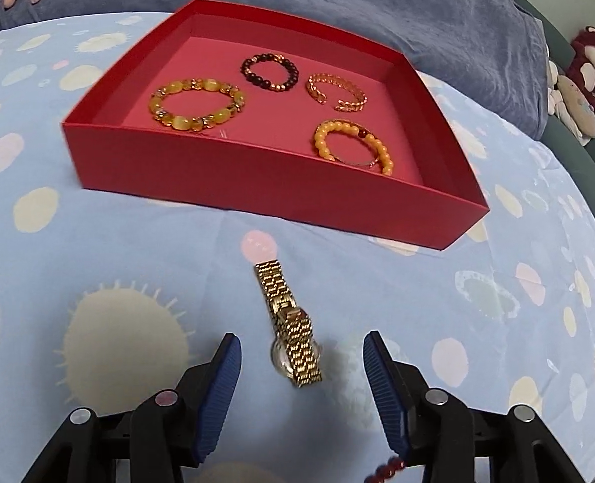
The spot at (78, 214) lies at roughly 5 inches from the camera.
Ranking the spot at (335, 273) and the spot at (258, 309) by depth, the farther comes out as the spot at (335, 273).
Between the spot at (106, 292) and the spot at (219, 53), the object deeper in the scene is the spot at (219, 53).
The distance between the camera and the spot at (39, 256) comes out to 5 inches.
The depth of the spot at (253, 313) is 6 inches.
